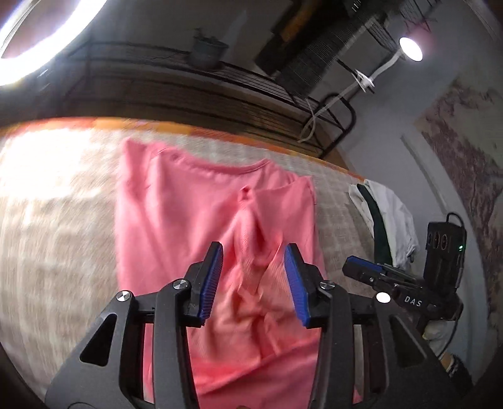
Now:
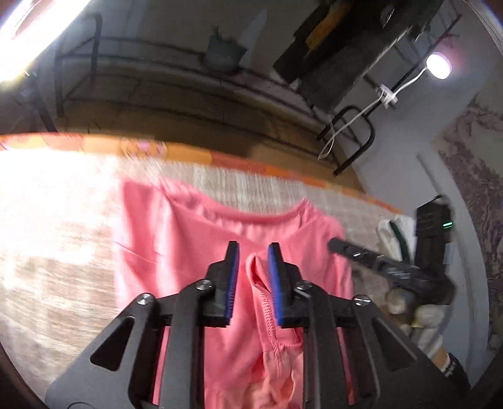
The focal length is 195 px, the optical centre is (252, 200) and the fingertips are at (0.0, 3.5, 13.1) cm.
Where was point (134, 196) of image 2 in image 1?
[132, 150]
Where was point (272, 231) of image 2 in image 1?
[238, 178]
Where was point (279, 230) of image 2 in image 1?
[244, 178]
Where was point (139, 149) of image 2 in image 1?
[138, 126]
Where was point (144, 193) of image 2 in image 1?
[140, 148]
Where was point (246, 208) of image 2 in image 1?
[217, 162]
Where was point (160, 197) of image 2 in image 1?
[151, 152]
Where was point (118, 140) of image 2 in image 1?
[122, 120]
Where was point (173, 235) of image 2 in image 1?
[159, 176]
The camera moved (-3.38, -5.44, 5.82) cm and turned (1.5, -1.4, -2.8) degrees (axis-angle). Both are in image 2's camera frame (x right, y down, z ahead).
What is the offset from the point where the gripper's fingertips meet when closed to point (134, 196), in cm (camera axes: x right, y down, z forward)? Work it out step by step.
Same point in image 1: (132, 150)
Lens distortion: too large to triangulate
Depth ≈ 12.7 cm
Right of the camera ≈ -8.9 cm
Down from the camera ≈ -0.3 cm
Offset = (right, down, depth) − fingertips = (-8.9, -0.3, 12.7) − (0.0, 3.5, 13.1) = (-8.9, -3.8, -0.4) cm
Between the fingers? no
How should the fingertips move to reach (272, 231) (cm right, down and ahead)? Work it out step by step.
Same point in image 1: (238, 178)
Lens distortion: small
With the camera's turn undone = (238, 178) rotated by (-1.5, 1.4, 2.8) degrees = (244, 183)
Parallax in y = 183 − 231 = -48 px
Pixels from centre = 183 − 200 = -17 px
Depth = (focal length × move down − pixels from centre × move ahead) / parallax = (195 × (-5.44) − (-17) × 5.82) / (-48) = (-1060.8 − (-98.94)) / (-48) = -961.86 / (-48) = 20.0 cm
Right of the camera = (x − centre x) × depth / focal length = (272 − 252) × 20.0 / 195 = 2.1 cm
Down from the camera = (y − centre y) × depth / focal length = (231 − 200) × 20.0 / 195 = 3.2 cm
Offset = (right, down, depth) − fingertips = (2.1, 3.2, 20.0) − (0.0, 3.5, 13.1) = (2.1, -0.3, 6.9) cm
Between the fingers? no
